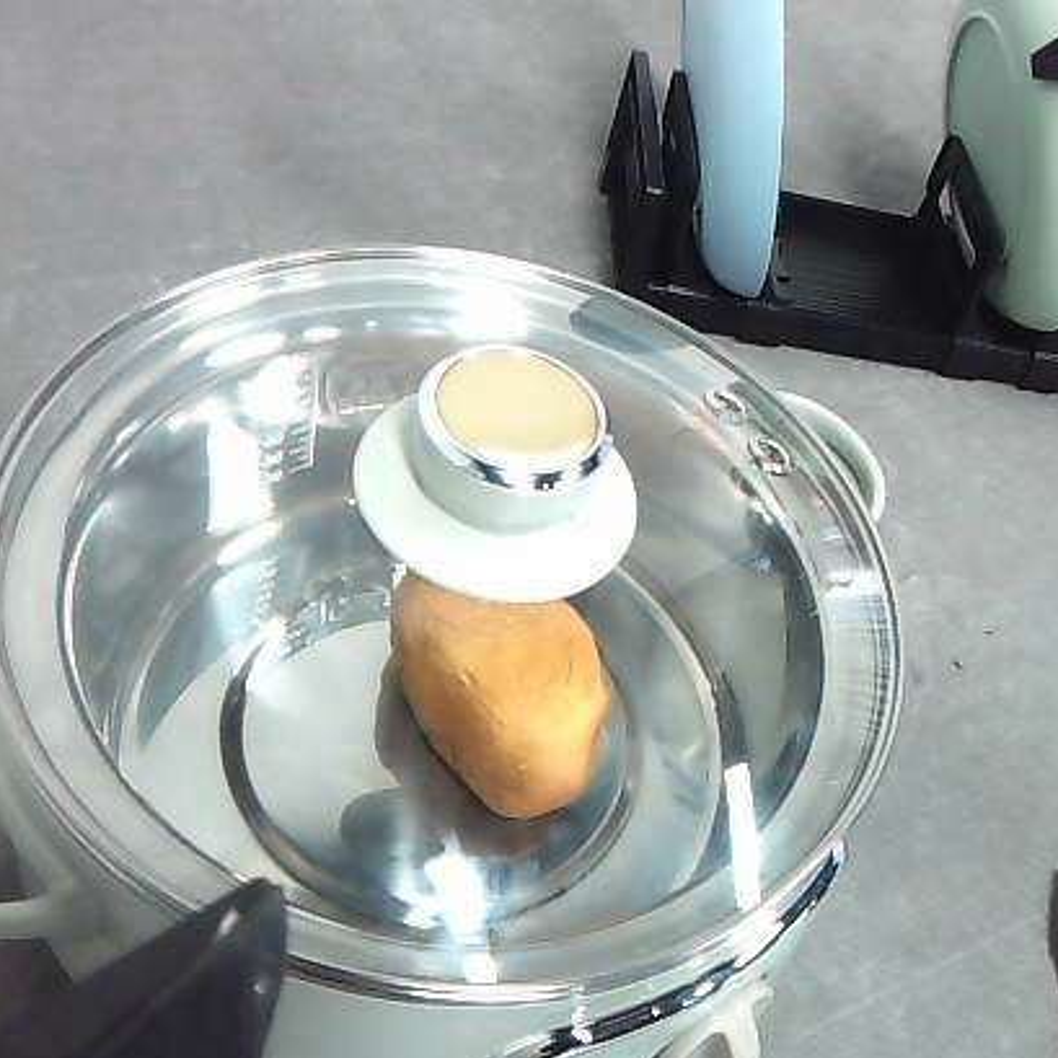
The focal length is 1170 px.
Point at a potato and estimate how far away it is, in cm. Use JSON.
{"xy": [505, 679], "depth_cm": 33.9}
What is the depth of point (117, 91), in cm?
61.2
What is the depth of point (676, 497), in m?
0.405
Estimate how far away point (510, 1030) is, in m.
0.268
